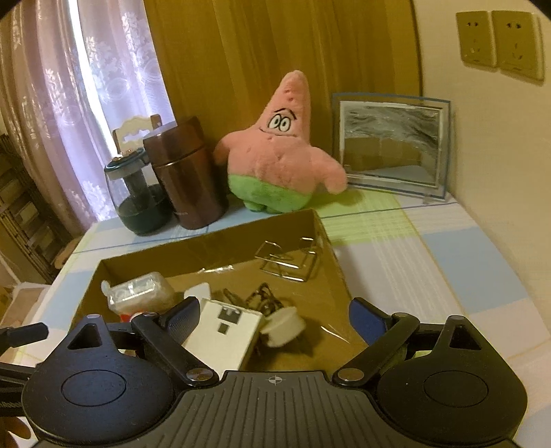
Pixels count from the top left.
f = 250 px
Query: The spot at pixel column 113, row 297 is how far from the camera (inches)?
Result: About 10.9 in.
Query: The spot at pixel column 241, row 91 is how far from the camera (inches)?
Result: About 16.4 in.
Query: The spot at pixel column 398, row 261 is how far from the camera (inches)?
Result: About 12.2 in.
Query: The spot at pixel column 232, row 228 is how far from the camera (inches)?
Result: About 13.1 in.
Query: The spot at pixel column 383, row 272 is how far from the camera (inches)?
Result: About 11.9 in.
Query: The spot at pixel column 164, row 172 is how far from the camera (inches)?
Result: About 15.9 in.
